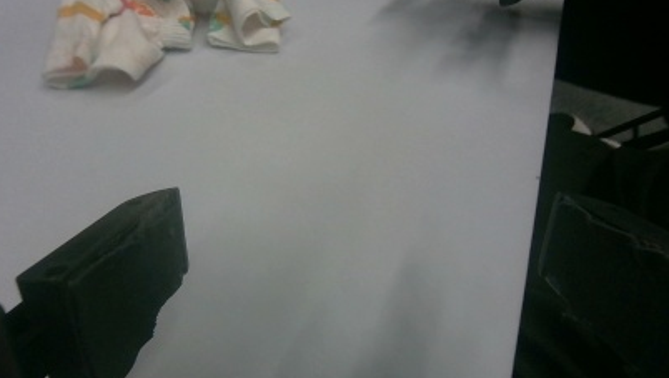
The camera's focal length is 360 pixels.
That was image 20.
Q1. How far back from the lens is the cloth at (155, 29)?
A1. 25.0 cm

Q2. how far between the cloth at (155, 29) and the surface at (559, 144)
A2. 32.4 cm

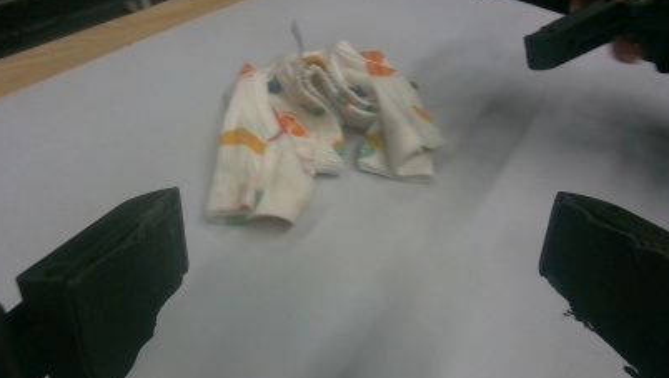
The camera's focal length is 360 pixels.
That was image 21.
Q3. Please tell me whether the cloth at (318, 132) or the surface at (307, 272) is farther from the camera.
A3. the cloth at (318, 132)

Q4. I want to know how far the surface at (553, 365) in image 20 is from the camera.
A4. 15.8 cm

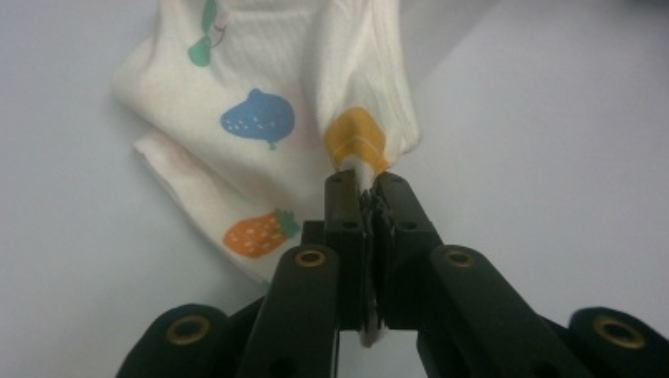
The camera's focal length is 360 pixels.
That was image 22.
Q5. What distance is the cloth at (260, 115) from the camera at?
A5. 16.8 cm

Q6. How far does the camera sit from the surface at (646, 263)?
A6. 15.9 cm

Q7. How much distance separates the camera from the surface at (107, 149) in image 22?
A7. 15.8 cm

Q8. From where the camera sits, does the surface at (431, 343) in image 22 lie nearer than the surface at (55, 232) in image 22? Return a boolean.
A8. true

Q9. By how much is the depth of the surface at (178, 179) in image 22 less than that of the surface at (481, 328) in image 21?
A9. 4.1 cm

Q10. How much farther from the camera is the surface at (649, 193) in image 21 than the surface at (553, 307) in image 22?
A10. 11.8 cm

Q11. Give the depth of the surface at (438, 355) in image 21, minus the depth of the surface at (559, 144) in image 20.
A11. -12.3 cm

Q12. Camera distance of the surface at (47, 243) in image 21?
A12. 19.8 cm

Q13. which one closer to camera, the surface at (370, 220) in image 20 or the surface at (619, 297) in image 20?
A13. the surface at (619, 297) in image 20

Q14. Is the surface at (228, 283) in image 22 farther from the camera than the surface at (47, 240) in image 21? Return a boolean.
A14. false

